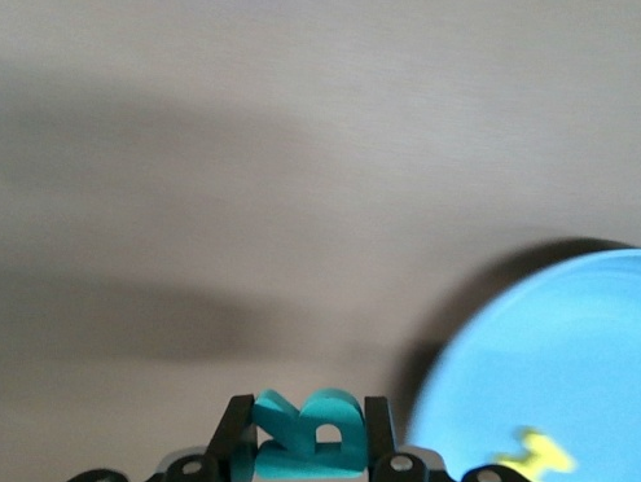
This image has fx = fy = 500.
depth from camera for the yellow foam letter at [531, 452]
254 millimeters or so.
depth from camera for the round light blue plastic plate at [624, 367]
253 millimeters or so.
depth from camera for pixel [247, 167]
212 millimeters or so.
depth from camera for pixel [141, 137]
205 millimeters or so.
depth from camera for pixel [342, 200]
220 millimeters or so.
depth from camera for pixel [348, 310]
232 millimeters or so.
